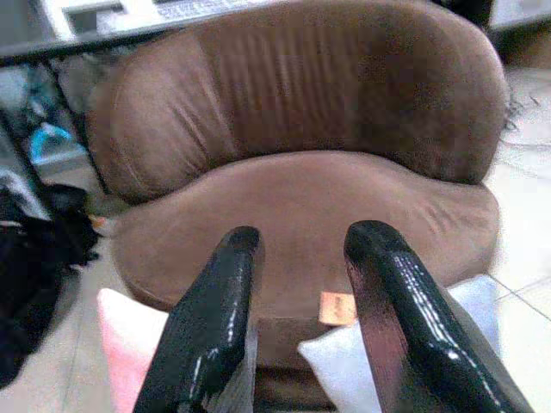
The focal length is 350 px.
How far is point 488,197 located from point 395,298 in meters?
0.711

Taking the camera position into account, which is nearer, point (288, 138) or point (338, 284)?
point (338, 284)

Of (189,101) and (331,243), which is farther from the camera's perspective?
(189,101)

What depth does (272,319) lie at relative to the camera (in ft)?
1.659

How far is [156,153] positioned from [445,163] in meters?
0.602

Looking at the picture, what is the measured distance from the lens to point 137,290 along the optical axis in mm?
595

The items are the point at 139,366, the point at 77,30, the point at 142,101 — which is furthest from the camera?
the point at 77,30

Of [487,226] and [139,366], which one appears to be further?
[487,226]

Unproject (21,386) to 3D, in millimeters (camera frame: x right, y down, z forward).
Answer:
(-624, 444, 862)

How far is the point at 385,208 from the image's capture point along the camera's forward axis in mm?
608

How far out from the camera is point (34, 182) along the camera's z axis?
1103 mm

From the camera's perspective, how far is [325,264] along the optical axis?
529 millimetres

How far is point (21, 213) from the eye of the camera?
1.181 m

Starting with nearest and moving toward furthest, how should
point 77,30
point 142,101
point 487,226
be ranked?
point 487,226 < point 142,101 < point 77,30

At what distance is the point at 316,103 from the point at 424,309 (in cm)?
84.3

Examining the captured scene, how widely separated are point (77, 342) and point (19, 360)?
130 mm

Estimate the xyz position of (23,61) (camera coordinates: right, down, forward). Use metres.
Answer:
(-0.651, -0.368, 0.907)

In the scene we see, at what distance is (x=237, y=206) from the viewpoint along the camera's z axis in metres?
0.663

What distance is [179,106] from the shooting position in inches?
32.29

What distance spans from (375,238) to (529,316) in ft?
3.143

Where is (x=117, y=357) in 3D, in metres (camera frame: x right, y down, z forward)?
(-0.233, 0.223, 0.513)

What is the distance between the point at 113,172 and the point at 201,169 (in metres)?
0.207

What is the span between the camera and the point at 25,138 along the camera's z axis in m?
1.087
